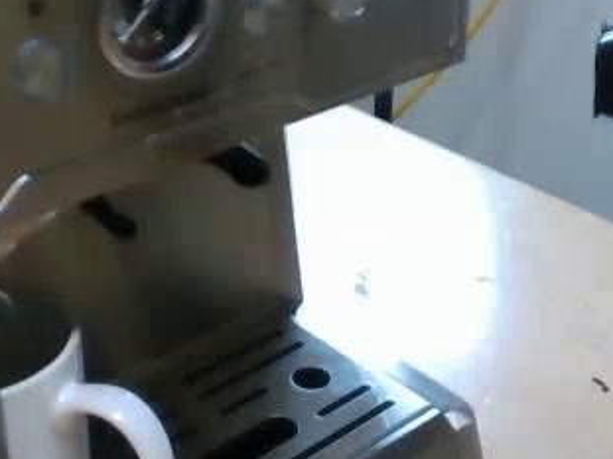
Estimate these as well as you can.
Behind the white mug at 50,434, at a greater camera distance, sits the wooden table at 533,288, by 325 mm.
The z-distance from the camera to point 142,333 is 563 mm.
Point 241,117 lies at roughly 408 mm from the camera.
